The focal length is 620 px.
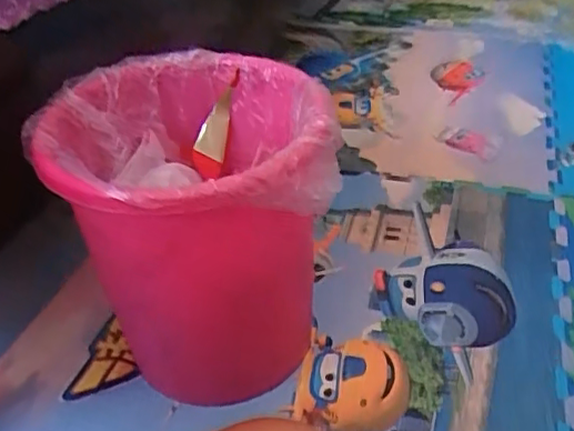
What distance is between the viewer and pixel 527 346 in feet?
2.13

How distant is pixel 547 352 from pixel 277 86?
39.9 cm

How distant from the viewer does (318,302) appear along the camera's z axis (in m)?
0.74

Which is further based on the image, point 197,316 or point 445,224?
point 445,224

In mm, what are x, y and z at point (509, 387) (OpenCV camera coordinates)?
(226, 175, 620)

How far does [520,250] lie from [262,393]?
367mm

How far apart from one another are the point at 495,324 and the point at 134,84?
0.47m

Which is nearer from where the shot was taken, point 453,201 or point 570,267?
point 570,267

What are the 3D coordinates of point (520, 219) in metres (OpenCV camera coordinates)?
(0.311, 0.005, 0.813)

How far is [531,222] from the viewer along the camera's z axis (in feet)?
2.61

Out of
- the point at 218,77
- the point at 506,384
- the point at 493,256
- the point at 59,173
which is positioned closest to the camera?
the point at 59,173

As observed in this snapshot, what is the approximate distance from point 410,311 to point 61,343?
39.9cm

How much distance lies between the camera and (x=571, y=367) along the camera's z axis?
0.62 m

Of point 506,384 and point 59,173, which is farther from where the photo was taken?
point 506,384

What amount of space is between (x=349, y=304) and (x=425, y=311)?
8.8 centimetres

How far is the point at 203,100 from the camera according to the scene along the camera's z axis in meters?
0.69

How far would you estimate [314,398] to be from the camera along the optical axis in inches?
24.58

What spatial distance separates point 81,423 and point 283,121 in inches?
15.01

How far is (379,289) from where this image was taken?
0.73 meters

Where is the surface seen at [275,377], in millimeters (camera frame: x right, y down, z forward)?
(-11, 164, 629)

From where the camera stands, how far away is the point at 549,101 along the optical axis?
106.4cm

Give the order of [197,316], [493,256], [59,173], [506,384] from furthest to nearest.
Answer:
[493,256] > [506,384] > [197,316] > [59,173]

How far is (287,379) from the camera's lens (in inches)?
25.00
